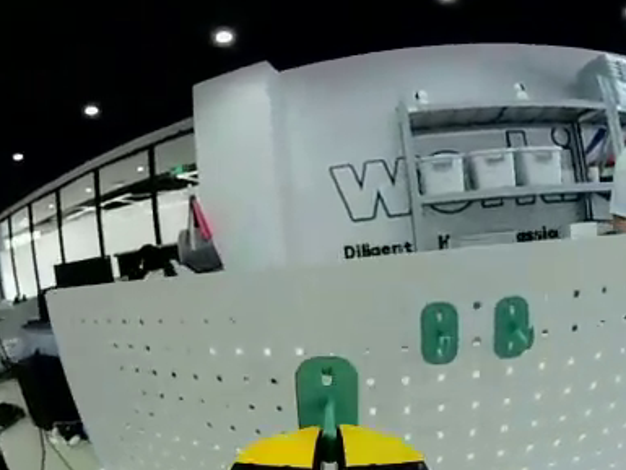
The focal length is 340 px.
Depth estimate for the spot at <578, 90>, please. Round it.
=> 2.1 m.
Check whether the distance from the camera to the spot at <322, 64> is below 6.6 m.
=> Yes.
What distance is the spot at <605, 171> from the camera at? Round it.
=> 1.8 m.
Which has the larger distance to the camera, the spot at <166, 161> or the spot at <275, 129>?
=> The spot at <166, 161>.
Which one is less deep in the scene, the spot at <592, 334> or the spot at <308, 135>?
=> The spot at <592, 334>.
